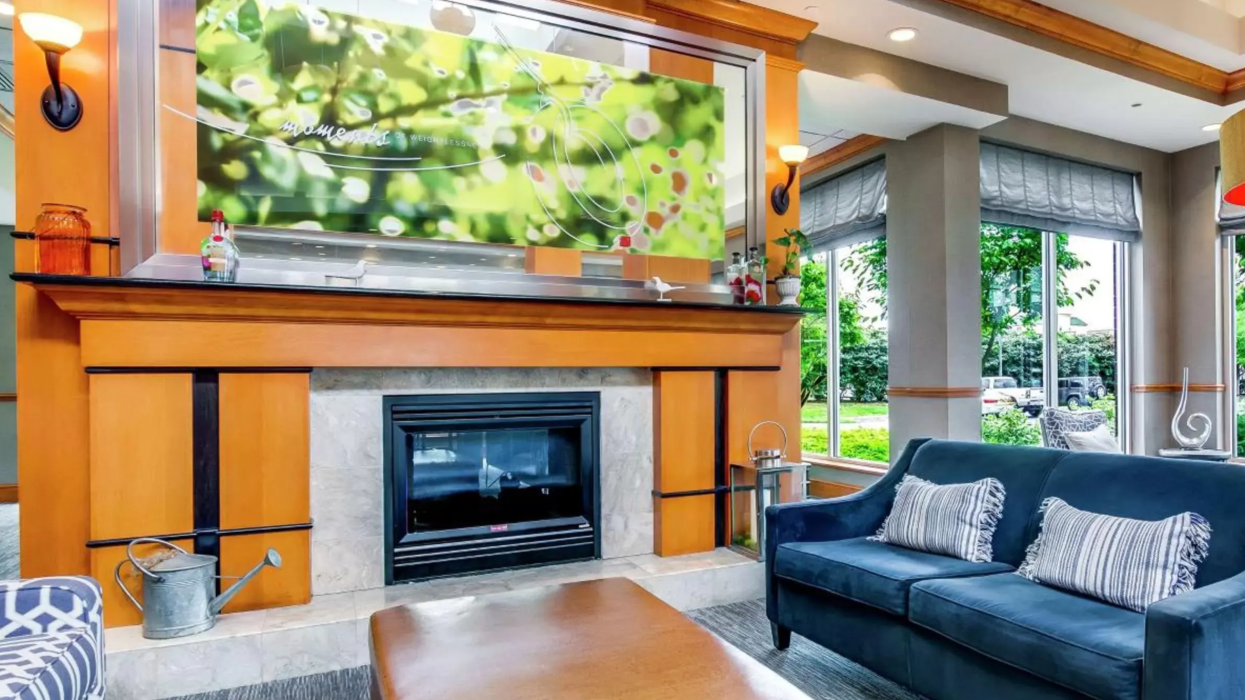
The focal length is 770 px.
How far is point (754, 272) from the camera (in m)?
3.994
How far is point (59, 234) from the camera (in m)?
2.670
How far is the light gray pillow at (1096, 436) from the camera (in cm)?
518.0
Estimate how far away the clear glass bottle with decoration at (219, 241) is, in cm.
282.4
